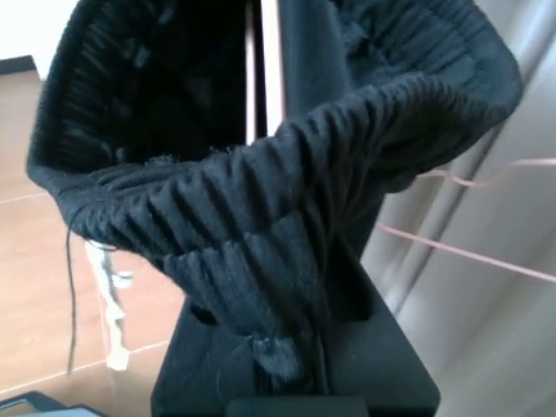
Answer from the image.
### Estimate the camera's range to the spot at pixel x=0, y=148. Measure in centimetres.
182.6 cm

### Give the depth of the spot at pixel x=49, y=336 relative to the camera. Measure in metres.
1.224 m

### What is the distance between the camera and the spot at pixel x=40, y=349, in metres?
1.192 m

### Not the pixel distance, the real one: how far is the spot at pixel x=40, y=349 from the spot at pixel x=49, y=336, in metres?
0.046 m

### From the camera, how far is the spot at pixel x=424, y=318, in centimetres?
103.7 cm

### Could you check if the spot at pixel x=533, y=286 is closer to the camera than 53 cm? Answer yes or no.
No

